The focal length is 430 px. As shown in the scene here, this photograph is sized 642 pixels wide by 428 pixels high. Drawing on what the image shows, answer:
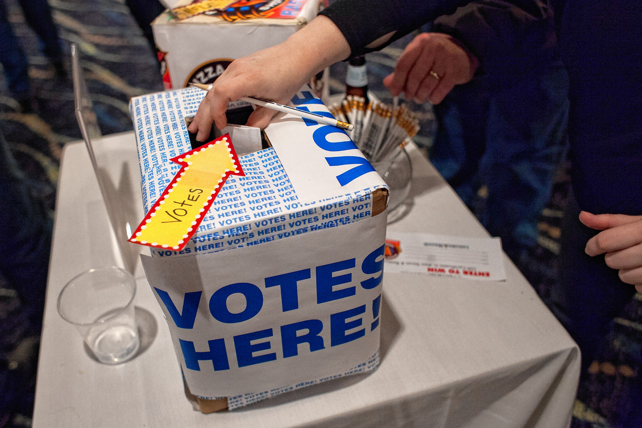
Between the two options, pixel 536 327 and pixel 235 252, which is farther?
pixel 536 327

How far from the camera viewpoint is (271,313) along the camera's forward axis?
0.48 m

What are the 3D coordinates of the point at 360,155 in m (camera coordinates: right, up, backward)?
(0.05, 0.07, -0.50)

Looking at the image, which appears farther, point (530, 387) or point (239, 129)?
point (530, 387)

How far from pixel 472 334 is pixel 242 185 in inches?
17.3

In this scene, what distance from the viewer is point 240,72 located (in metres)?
0.58

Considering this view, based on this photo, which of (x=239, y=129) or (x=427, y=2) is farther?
(x=427, y=2)

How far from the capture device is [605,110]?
2.14ft

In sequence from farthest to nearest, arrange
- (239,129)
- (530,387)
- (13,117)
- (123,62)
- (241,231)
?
(123,62), (13,117), (530,387), (239,129), (241,231)

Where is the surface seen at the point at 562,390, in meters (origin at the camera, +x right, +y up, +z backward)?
(0.37, -0.27, -0.65)

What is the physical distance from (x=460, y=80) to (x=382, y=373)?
2.37 ft

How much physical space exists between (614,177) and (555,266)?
3.26 ft

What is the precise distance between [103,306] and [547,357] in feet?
2.28

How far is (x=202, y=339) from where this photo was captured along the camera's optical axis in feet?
1.55

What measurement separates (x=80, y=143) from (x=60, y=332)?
0.60 m

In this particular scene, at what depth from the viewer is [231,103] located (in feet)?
2.07

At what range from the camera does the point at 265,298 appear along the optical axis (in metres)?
0.47

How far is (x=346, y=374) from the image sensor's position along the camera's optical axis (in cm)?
59

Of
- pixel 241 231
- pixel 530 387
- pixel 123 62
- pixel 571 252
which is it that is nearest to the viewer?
pixel 241 231

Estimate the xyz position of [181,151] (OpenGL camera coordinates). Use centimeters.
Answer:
(-17, 7, -51)

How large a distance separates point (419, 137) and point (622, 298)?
1472 mm

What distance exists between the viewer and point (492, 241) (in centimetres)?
81

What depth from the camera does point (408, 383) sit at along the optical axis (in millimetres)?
598
